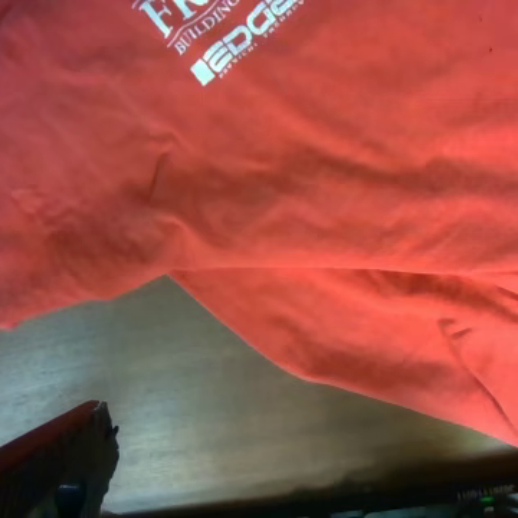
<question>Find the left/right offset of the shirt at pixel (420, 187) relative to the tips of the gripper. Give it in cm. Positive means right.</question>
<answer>+6.1</answer>
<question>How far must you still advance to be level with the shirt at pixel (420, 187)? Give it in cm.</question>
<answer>24.3</answer>
